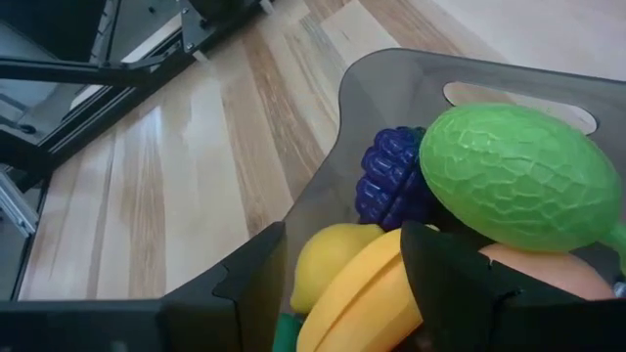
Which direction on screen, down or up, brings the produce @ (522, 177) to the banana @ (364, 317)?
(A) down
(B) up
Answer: (A) down
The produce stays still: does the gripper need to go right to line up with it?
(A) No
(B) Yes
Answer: (B) Yes
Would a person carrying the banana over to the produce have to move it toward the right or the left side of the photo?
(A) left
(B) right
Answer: (B) right
